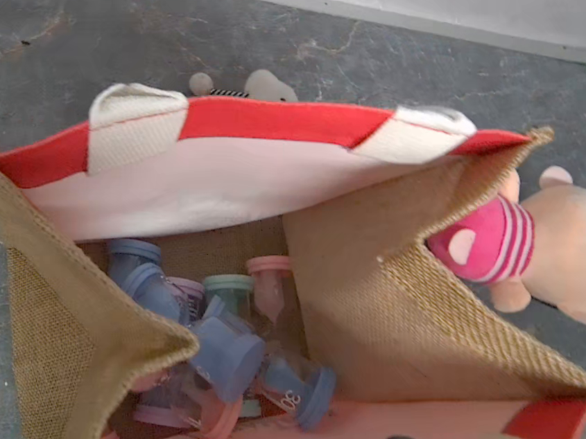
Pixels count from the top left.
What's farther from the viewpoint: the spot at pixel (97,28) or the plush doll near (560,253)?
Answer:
plush doll near (560,253)
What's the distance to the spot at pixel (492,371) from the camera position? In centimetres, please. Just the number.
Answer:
24.3
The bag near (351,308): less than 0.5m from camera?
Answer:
Yes
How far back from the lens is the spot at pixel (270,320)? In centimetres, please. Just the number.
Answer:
39.9
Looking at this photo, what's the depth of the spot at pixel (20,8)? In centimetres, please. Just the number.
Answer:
38.9
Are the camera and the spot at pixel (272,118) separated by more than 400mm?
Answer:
No
